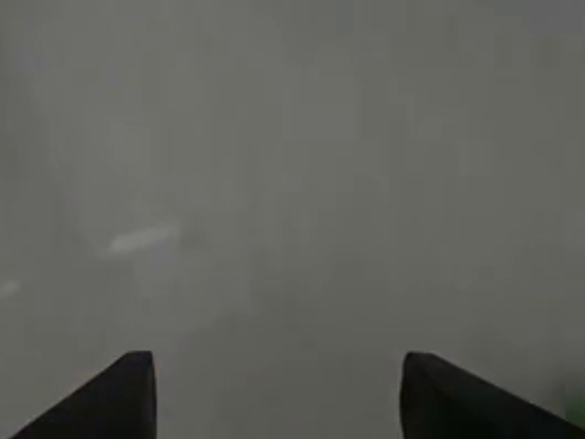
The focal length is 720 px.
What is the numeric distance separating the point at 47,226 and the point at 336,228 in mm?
73

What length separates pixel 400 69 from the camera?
0.615 feet

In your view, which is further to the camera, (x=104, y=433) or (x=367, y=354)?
(x=367, y=354)

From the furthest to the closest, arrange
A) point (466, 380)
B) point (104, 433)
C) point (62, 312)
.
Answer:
1. point (62, 312)
2. point (466, 380)
3. point (104, 433)

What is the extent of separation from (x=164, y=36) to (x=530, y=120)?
0.312 ft

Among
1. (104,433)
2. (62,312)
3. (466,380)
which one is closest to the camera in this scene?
(104,433)

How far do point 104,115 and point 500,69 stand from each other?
101 mm

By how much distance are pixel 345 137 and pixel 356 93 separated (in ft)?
0.04

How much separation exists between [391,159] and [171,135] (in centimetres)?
5.6

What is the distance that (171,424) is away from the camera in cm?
17.2

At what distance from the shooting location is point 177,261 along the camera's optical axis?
0.18 metres

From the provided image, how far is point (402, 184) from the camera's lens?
0.599ft

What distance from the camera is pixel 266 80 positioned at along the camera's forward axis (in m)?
0.19

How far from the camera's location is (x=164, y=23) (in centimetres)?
18.8

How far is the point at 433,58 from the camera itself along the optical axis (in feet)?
0.62

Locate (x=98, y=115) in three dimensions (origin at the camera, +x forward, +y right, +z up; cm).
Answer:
(18.2, -5.0, 2.7)

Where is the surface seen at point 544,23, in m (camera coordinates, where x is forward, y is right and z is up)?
(0.190, 0.063, 0.049)

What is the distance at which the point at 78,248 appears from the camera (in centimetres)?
17.7

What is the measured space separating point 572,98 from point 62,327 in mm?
139

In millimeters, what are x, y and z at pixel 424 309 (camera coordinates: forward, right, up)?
(178, 32, -22)

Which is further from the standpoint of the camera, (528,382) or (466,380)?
(528,382)

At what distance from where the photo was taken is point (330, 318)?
0.18 m

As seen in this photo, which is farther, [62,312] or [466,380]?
[62,312]
